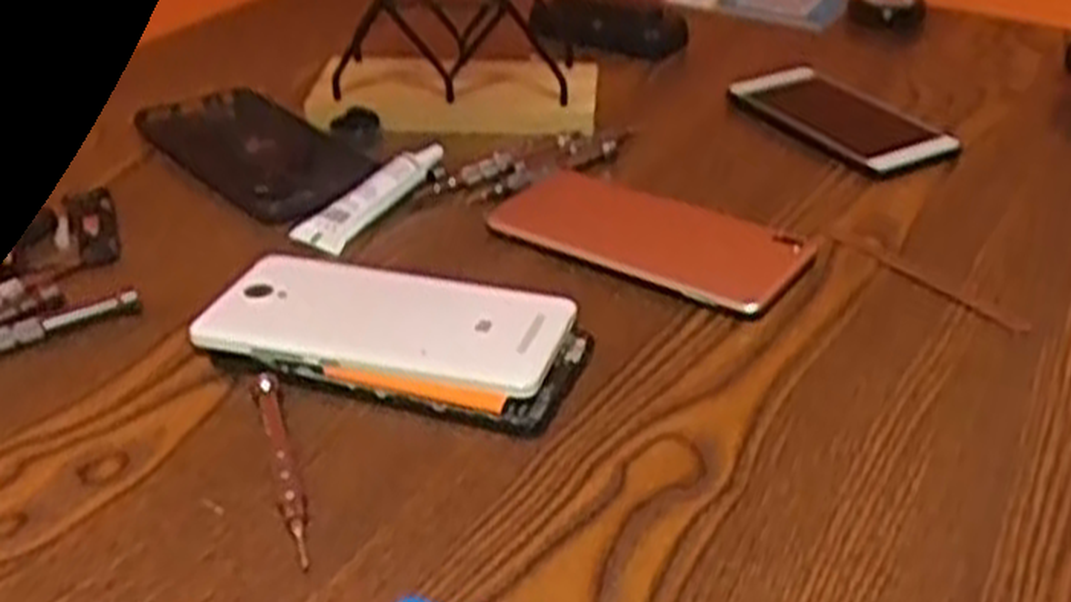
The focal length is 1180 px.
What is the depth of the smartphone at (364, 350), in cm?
50.5
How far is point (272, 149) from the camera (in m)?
0.653
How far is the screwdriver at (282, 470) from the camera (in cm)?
43.7
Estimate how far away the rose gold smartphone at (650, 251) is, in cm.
57.9
